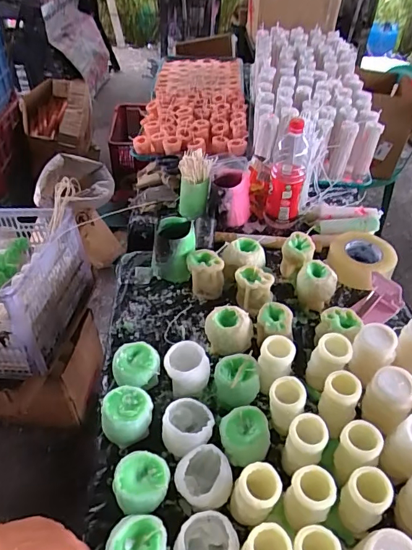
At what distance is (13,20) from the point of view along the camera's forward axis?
7.135 ft

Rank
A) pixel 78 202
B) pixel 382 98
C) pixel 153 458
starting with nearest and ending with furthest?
pixel 153 458 < pixel 78 202 < pixel 382 98

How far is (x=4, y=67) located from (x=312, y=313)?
4.988 ft

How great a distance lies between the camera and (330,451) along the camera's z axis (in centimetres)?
64.3

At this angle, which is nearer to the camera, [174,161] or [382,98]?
[174,161]

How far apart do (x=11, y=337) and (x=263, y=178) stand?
0.679 meters

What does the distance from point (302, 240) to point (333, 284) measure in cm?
12.2

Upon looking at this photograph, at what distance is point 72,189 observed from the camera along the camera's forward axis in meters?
1.190

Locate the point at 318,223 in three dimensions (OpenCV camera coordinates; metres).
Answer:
(0.260, -0.118, 1.009)

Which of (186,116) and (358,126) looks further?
(186,116)

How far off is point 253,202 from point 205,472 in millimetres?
655

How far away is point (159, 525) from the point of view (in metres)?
0.522

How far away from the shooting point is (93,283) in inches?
50.27

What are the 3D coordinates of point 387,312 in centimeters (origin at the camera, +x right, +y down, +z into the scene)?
(35.3, 7.3, 85.0)

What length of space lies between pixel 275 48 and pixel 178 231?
1.103m

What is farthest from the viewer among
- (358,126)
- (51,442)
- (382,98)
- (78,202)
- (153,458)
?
(382,98)

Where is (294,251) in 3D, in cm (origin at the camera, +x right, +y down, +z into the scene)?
(17.8, -4.7, 88.5)

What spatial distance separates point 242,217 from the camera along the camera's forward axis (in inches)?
40.93

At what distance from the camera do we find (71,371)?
1236 mm

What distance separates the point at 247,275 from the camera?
82.1 cm

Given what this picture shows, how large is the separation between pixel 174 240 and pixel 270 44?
3.792 ft

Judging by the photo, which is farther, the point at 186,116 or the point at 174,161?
the point at 186,116

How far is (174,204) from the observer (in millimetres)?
1080
